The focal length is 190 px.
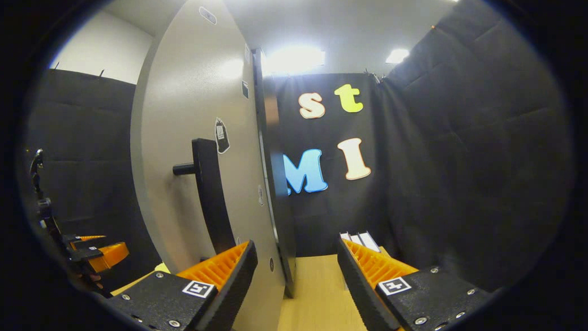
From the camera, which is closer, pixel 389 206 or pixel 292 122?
pixel 389 206

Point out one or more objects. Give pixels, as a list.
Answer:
- door [192, 168]
- light wooden table [317, 304]

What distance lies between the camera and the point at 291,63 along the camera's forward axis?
142.8 cm

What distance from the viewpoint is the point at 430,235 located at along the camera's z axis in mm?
663

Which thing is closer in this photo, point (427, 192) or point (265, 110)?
point (265, 110)

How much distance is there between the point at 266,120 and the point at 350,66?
56.97 inches

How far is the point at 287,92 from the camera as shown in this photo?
1.269 m

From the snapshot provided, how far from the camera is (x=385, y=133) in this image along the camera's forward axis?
1.076 m

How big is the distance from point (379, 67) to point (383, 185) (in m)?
1.365

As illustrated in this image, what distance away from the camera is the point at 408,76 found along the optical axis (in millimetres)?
841

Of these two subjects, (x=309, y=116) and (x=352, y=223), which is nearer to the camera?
(x=352, y=223)

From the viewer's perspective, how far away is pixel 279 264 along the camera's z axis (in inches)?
17.62

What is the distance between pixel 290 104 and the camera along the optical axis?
48.28 inches

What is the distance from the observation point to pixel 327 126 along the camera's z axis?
116.1 cm

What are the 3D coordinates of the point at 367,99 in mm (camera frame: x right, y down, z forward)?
(565, -573, 1217)

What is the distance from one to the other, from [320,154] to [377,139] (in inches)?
16.31

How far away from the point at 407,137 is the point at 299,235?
91.2cm

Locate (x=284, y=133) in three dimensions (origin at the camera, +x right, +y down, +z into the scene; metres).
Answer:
(-0.062, -0.230, 1.141)
